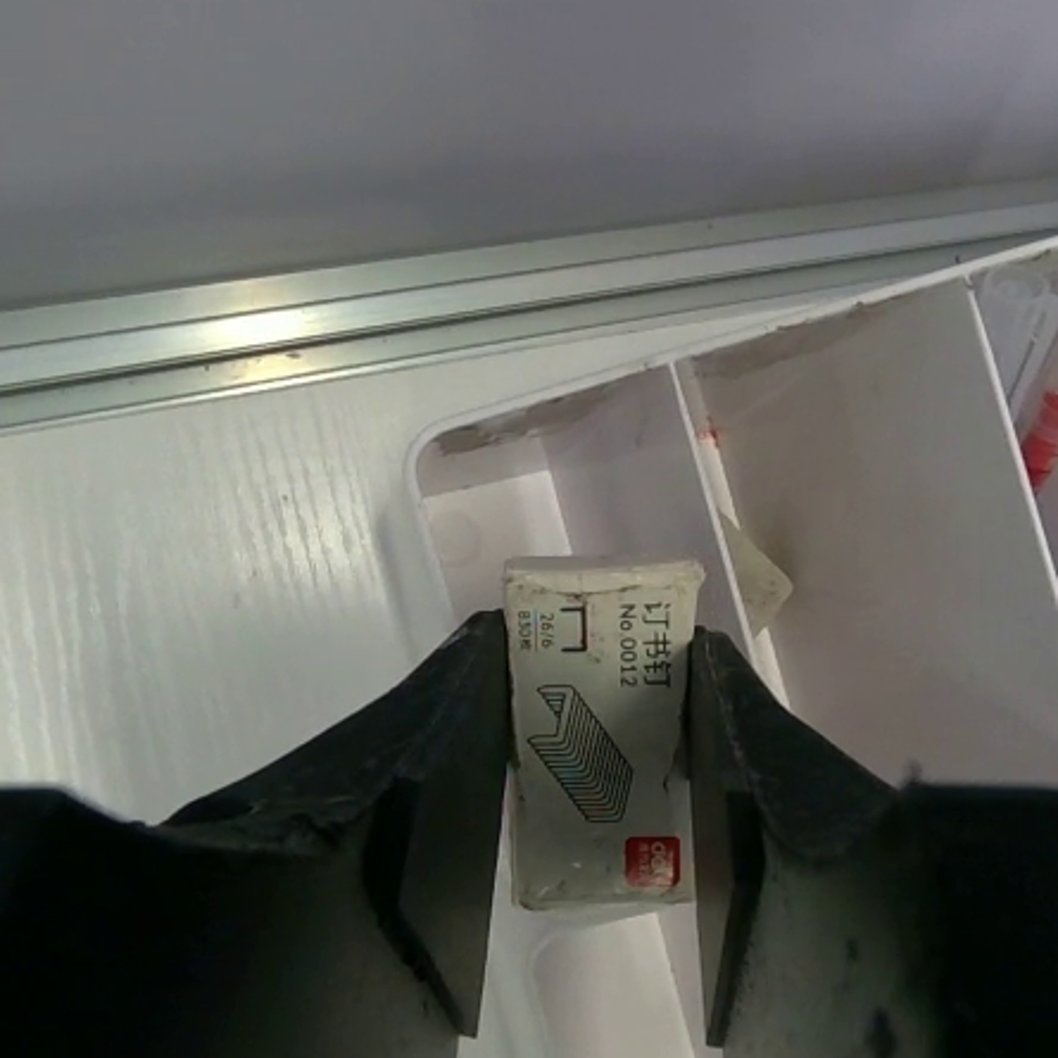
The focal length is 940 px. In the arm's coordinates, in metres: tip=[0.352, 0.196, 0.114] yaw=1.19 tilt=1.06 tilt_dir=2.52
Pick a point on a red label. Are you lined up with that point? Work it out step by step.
Red label: at (650, 854)
Where the gripper would land if it went straight down: (599, 647)
Gap right in the image ≈ 0.005 m
Gap up in the image ≈ -0.030 m
Image right, in the arm's axes = (cos(yaw), sin(yaw)) = (cos(1.19), sin(1.19)) = (0.372, 0.928)
Image up, in the arm's axes = (-sin(yaw), cos(yaw)) = (-0.928, 0.372)
Move = gap right × image right + gap up × image up = 0.005 × (0.372, 0.928) + (-0.030) × (-0.928, 0.372) = (0.030, -0.007) m
New position = tip + move = (0.352, 0.196) + (0.030, -0.007) = (0.382, 0.189) m
Length of the move = √(0.030² + (-0.007)²) = 0.031 m
Lined up (within 0.02 m)? 0.031 ≥ 0.02, so no
